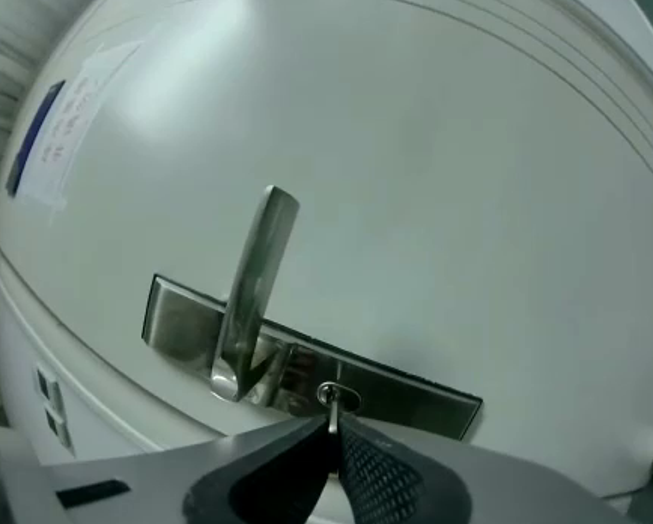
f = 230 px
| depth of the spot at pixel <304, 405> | 159 millimeters. |
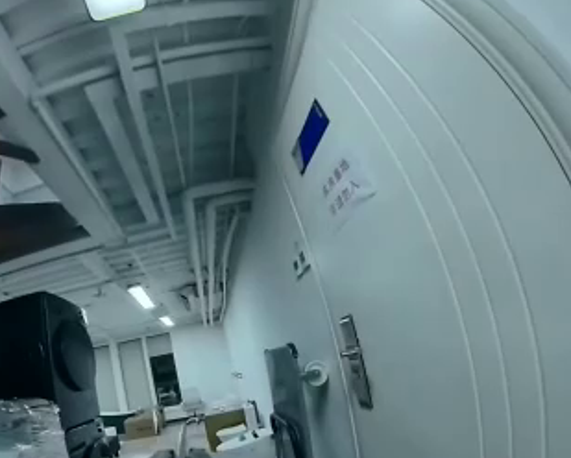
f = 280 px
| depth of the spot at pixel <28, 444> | 413 millimeters. |
